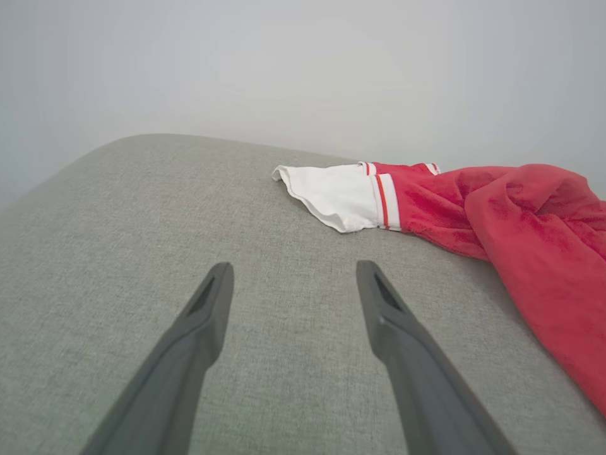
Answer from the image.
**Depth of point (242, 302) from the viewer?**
Somewhere near 21.8 centimeters.

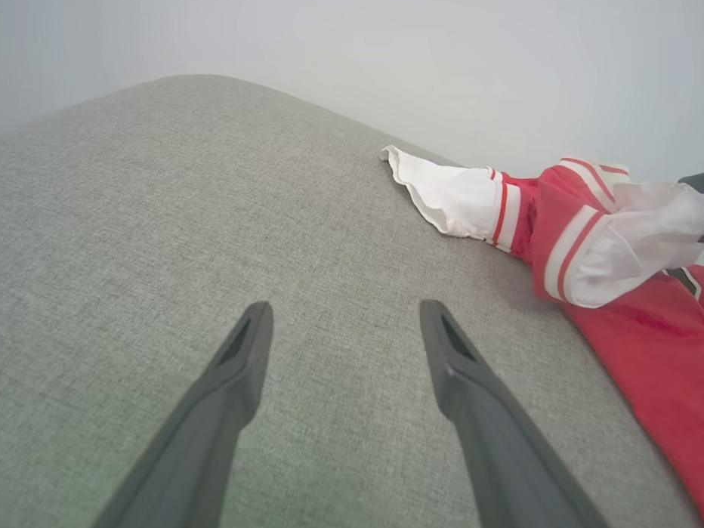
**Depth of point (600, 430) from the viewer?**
Somewhere near 19.8 centimeters.

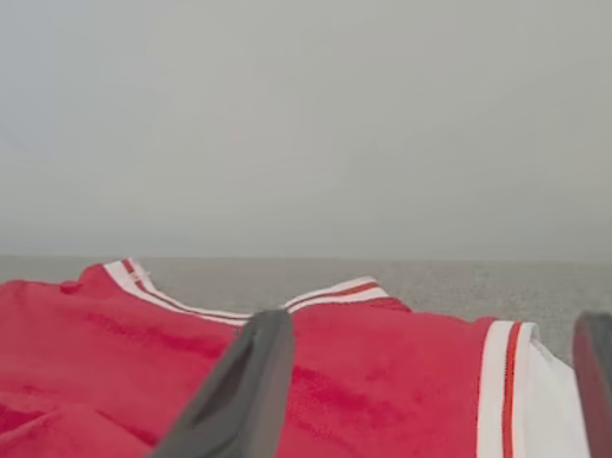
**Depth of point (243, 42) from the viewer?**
Somewhere near 49.2 centimeters.

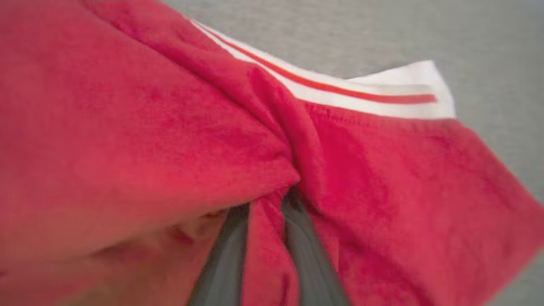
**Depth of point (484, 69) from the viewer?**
Somewhere near 15.7 centimeters.

